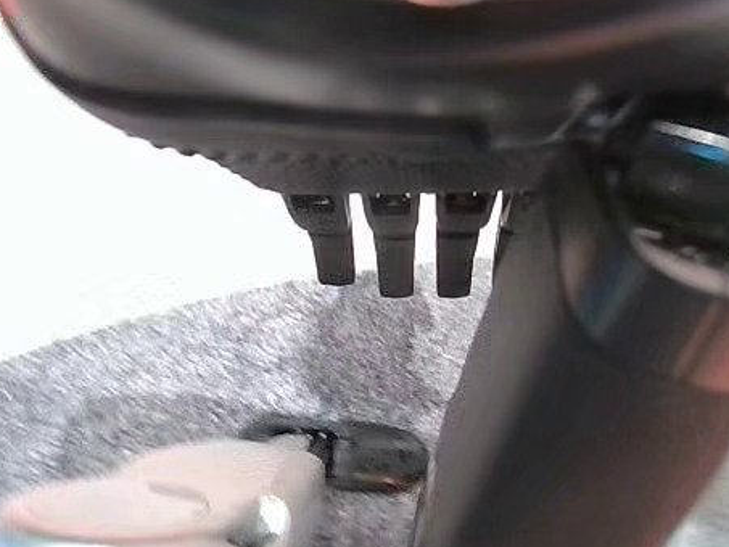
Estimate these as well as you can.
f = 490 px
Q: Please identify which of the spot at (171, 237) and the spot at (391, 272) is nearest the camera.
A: spot at (391, 272)
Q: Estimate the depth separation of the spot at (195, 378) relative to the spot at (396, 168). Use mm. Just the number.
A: 416
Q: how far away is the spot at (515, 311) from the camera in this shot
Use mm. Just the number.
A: 67
